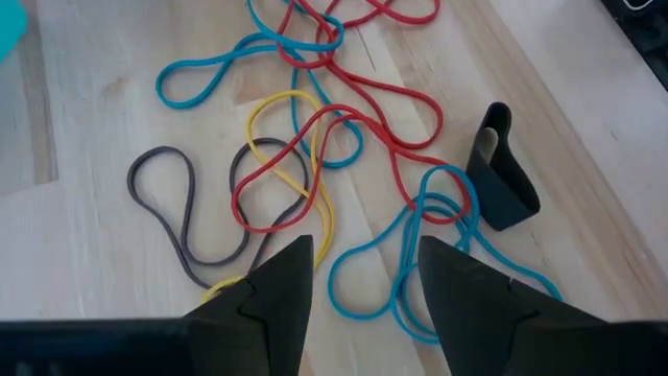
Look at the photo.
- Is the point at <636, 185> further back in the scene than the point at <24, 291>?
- Yes.
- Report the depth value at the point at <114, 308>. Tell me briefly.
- About 5.6 inches.
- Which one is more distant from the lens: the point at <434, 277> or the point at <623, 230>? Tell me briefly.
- the point at <623, 230>
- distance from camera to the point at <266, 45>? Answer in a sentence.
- That's 7.1 inches.
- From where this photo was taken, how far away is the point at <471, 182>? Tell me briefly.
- 6.2 inches or so.
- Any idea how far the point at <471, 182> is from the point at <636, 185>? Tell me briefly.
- roughly 3.6 inches
